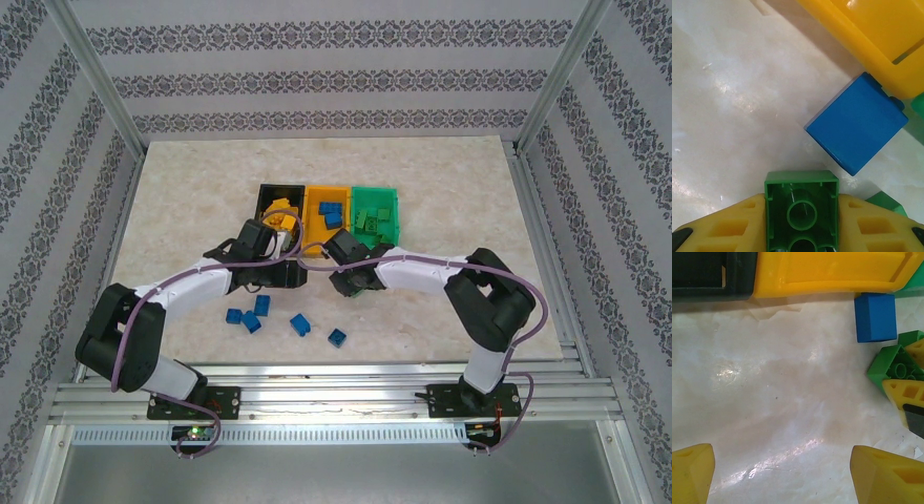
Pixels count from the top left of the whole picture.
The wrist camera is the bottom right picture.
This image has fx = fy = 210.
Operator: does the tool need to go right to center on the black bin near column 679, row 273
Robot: no
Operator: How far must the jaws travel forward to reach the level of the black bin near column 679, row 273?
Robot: about 1.2 in
